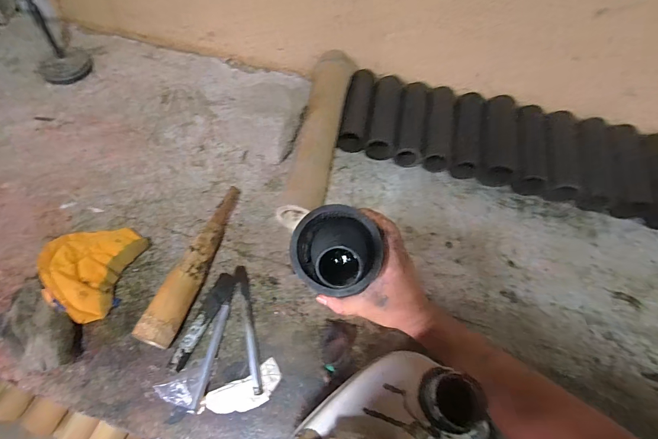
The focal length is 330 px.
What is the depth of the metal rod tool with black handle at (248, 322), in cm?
48.7
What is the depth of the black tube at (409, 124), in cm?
65.9
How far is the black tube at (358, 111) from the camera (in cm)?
67.0
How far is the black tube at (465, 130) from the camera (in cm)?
64.2
